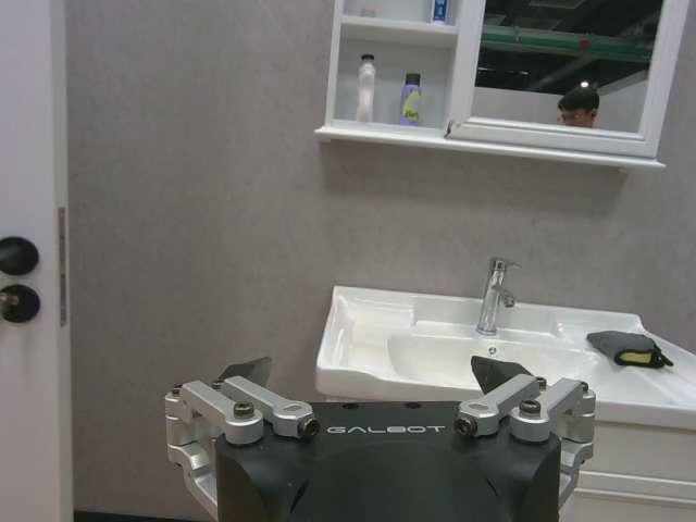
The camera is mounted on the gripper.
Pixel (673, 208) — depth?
107.4 cm
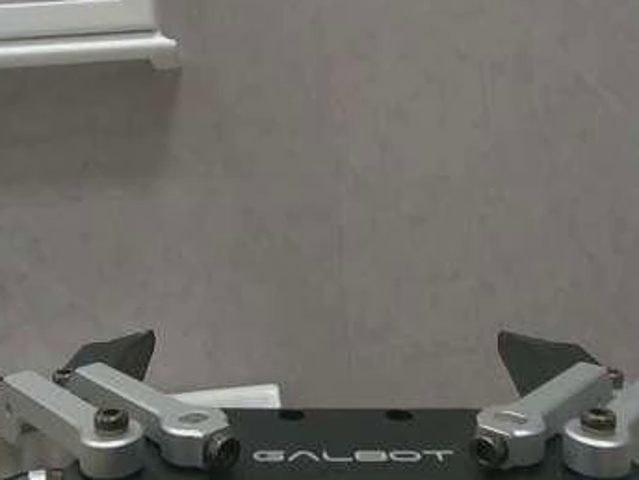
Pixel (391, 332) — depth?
85.4 cm
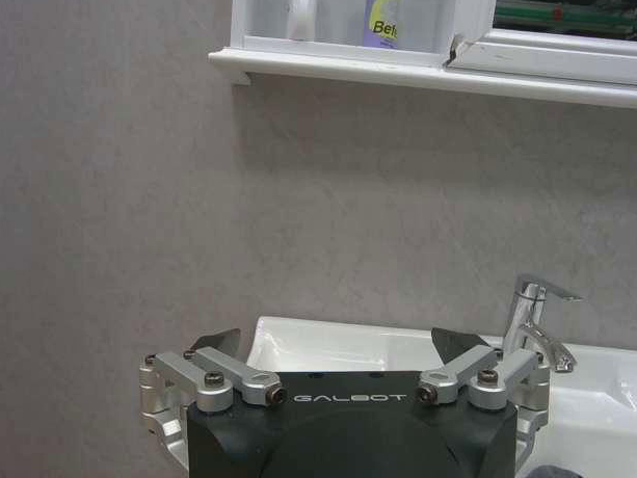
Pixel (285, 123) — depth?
62.7 cm
